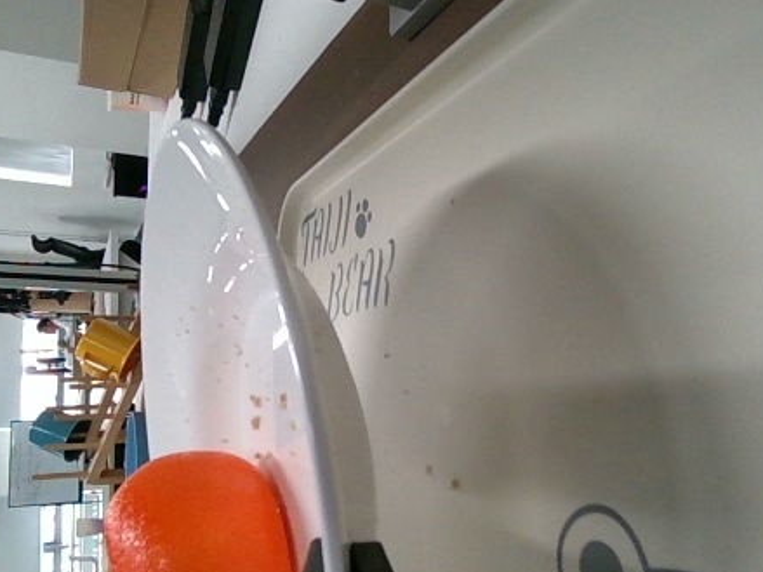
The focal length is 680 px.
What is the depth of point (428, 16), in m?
0.279
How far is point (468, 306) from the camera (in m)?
0.243
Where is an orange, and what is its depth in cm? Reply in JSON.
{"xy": [195, 525], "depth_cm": 21.1}
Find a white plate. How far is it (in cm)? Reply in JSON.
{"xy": [245, 369], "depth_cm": 25.9}
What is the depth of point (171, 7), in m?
0.785
